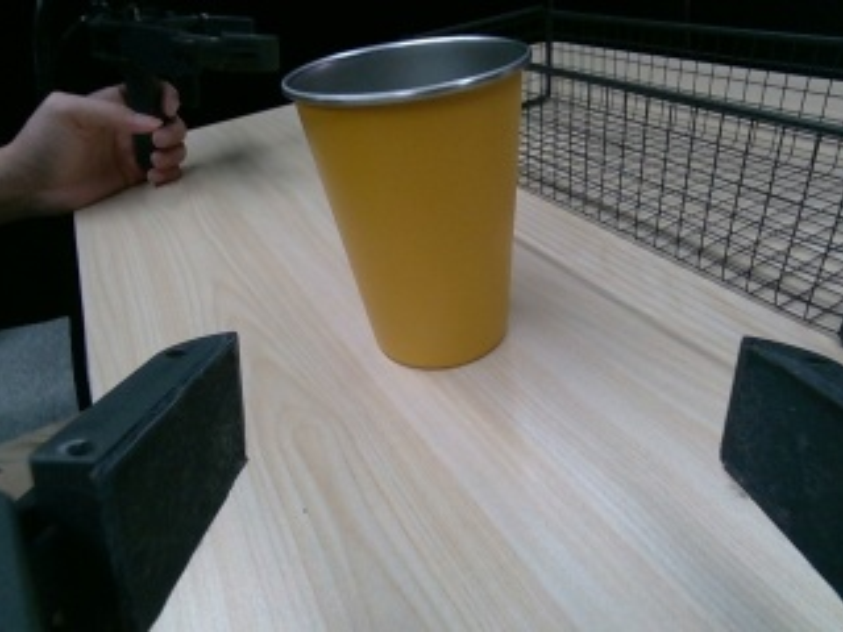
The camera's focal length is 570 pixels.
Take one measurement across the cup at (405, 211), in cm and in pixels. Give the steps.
Actual size ≈ 13.0 cm
Endpoints: (405, 40), (405, 364)
Size in pixels = 364 - 40 = 324 px
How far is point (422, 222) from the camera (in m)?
0.190
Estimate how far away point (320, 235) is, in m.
0.352
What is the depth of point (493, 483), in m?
0.185
